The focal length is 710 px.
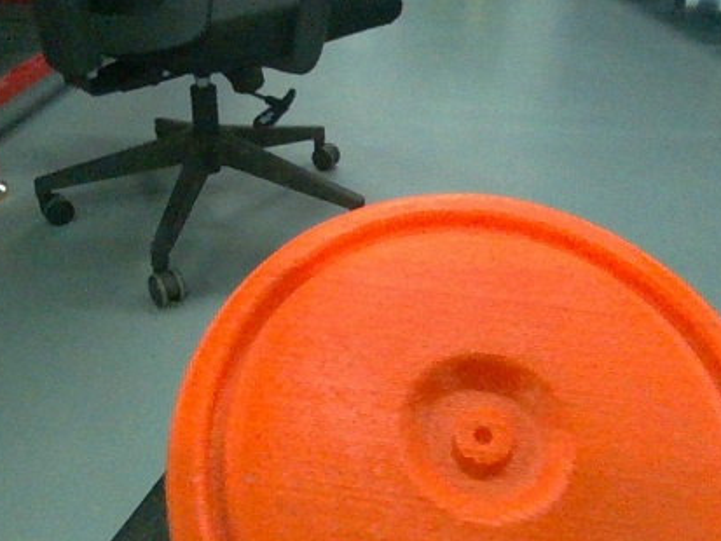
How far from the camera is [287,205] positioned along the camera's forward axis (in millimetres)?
1438

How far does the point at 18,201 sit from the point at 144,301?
1.607ft

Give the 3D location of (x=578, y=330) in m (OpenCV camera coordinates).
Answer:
(0.020, 0.005, 0.065)

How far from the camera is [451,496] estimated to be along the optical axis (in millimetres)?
65

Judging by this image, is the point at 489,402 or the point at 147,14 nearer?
the point at 489,402

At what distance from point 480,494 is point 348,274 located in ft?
0.078

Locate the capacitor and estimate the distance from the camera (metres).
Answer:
[487, 442], 0.064 metres

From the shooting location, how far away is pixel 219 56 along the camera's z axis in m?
1.023

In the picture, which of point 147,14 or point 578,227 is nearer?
point 578,227

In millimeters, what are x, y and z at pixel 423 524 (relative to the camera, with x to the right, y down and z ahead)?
(6, 23, 65)

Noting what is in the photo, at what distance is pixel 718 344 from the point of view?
64 mm

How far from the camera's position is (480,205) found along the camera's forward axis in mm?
67

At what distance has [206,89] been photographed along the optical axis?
128.9 cm

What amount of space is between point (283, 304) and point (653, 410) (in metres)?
0.035

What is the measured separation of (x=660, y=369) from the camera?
0.064 m

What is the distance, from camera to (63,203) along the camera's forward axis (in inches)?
52.19

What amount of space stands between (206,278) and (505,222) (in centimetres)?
116.3
